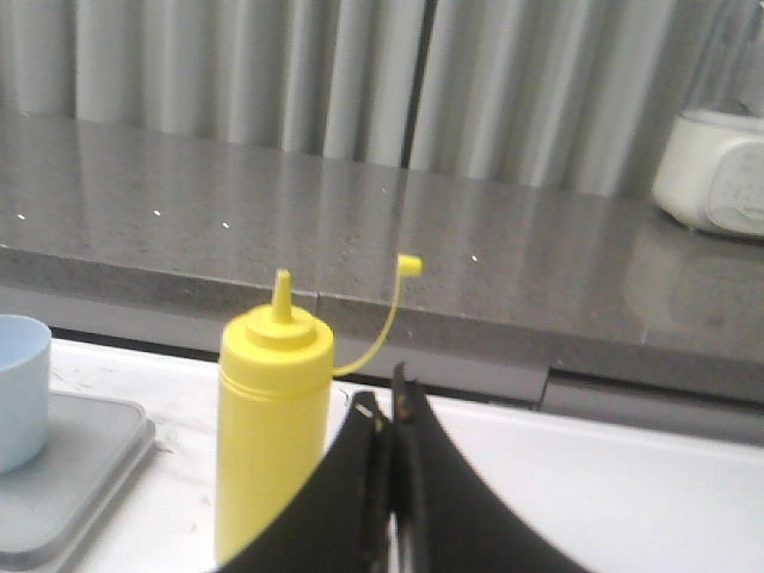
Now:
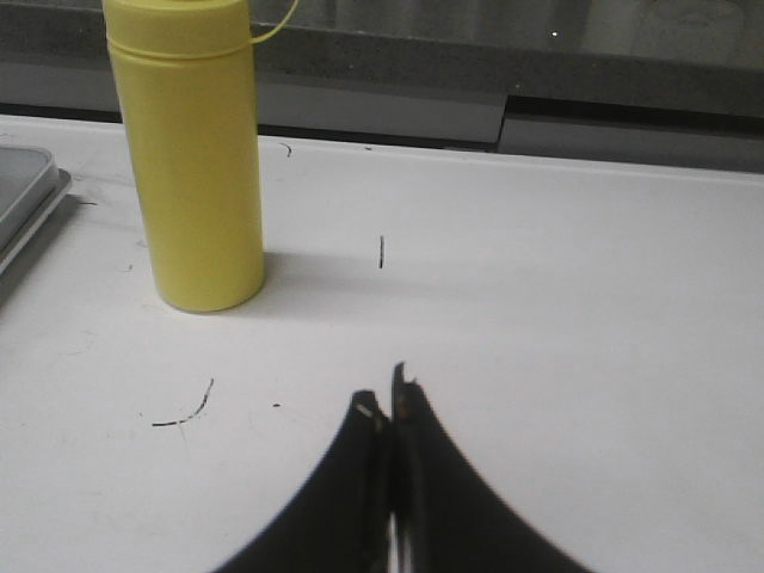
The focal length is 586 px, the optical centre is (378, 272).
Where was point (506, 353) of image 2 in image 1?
out of view
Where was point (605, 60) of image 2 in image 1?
[642, 348]
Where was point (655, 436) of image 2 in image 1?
out of view
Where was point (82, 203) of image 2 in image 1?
[160, 450]
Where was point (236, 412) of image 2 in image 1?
out of view
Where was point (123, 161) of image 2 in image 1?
[201, 404]
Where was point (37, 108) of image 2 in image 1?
[136, 342]
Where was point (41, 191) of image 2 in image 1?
[130, 445]
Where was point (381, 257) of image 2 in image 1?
hidden
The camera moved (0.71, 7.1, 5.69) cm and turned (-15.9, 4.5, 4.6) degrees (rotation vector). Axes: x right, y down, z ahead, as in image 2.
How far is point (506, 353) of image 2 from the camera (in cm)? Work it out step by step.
Same point in image 1: out of view, so can't triangulate
Estimated depth ~ 32.7 cm
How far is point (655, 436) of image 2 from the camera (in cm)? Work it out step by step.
Same point in image 1: out of view, so can't triangulate
Estimated depth ~ 28.9 cm
